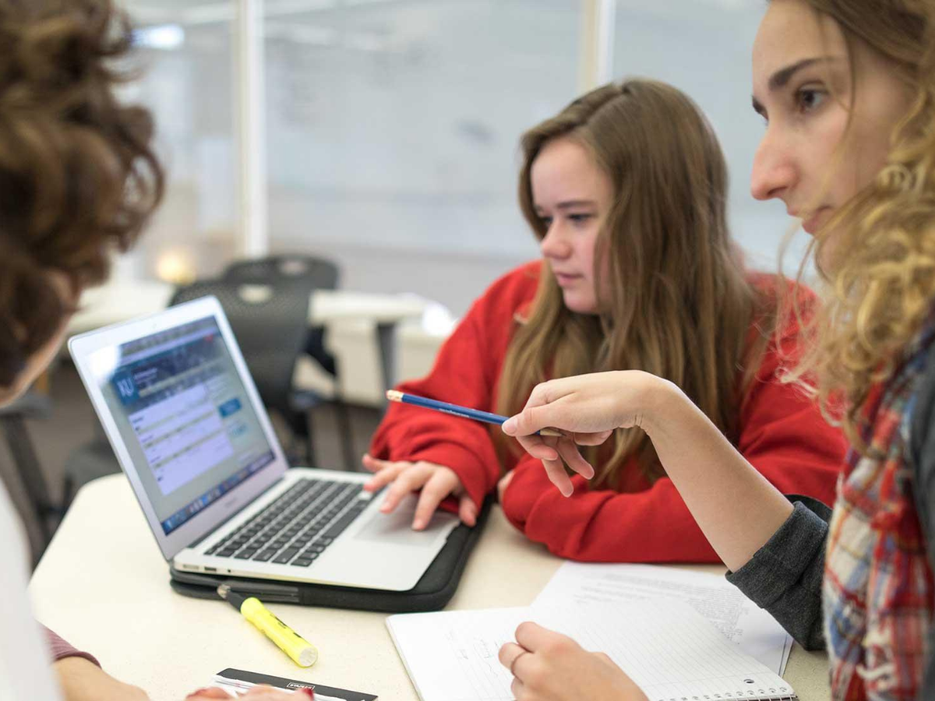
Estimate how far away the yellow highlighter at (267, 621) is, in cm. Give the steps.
Edge pixels: (223, 584), (314, 664)
Physical size ≈ 11.8 cm
Size in the image = √((314 − 223)² + (664 − 584)²) = 121 px
Focal length ≈ 880 px
Distance from the camera = focal length × physical size / size in the image = 880 × 11.8 / 121 = 85.8 cm
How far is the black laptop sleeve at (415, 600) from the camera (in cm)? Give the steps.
Edge pixels: (170, 584), (492, 509)
Physical size ≈ 34.9 cm
Size in the image = √((492 − 170)² + (584 − 509)²) = 331 px
Distance from the camera = focal length × physical size / size in the image = 880 × 34.9 / 331 = 92.8 cm
